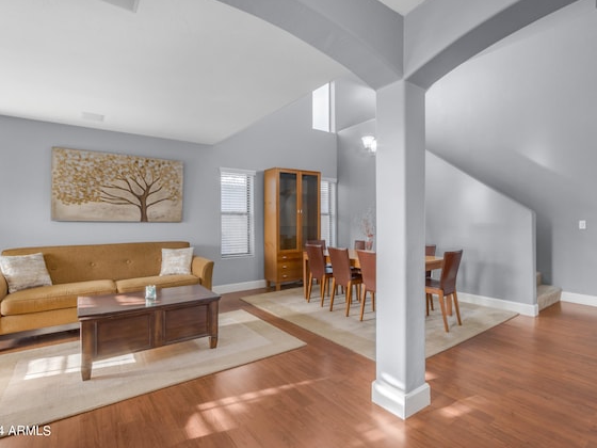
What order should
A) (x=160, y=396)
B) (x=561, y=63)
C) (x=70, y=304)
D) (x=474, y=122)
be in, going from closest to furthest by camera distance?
1. (x=160, y=396)
2. (x=70, y=304)
3. (x=561, y=63)
4. (x=474, y=122)

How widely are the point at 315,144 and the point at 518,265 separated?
4.22m

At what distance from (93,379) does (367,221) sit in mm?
4493

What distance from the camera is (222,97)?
3503 millimetres

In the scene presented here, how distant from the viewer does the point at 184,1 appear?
1.96 meters

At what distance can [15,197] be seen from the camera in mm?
4249

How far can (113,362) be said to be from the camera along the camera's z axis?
118 inches

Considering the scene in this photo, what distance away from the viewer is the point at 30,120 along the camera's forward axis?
4.32 metres

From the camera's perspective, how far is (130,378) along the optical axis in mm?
2696

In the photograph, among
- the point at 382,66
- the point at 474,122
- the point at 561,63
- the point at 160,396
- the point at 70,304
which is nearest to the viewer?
the point at 382,66

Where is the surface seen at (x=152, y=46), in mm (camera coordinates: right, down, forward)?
(-1044, -1282, 2474)

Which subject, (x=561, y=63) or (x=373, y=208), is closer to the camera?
(x=561, y=63)

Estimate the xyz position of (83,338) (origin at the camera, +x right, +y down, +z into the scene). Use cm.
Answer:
(-164, 88, 265)

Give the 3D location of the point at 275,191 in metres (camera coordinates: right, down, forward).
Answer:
(-0.38, -0.56, 5.73)

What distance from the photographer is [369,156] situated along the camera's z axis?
20.9 feet

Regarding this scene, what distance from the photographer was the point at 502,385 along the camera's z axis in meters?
2.37

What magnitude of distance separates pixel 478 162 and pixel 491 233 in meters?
1.51

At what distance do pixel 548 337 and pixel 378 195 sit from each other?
8.58 ft

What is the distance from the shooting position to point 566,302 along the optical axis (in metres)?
4.59

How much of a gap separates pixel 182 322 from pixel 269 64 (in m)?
2.35

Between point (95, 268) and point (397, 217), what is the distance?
3997mm

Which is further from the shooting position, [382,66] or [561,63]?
[561,63]

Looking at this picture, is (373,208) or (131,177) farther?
(373,208)
